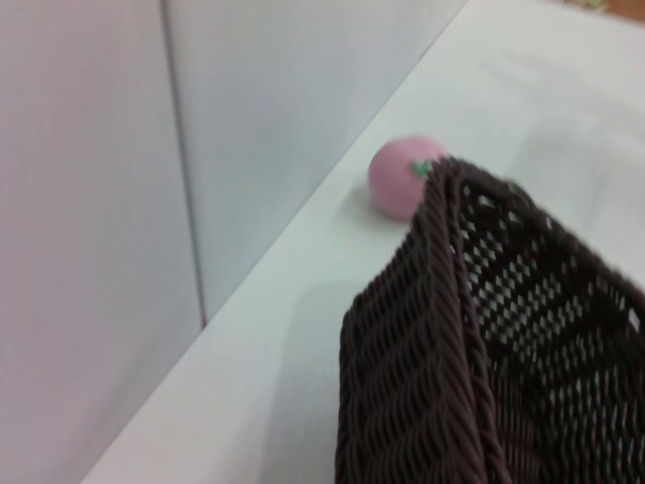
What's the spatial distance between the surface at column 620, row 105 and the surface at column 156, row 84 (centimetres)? 51.3 centimeters
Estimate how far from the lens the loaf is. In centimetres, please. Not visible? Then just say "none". none
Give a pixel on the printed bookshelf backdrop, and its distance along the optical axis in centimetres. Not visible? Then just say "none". none
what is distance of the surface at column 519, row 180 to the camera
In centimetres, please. 53.6 centimeters
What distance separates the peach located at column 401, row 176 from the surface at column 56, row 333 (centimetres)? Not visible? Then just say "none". 27.6 centimeters
